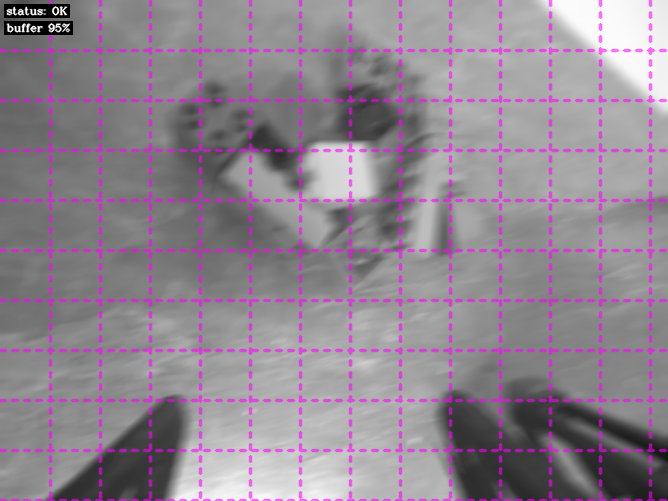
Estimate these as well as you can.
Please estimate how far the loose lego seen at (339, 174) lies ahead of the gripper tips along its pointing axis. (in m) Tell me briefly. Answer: It's 0.107 m.
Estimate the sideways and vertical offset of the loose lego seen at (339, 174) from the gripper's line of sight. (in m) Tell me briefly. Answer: Move 0.017 m to the right and 0.051 m up.
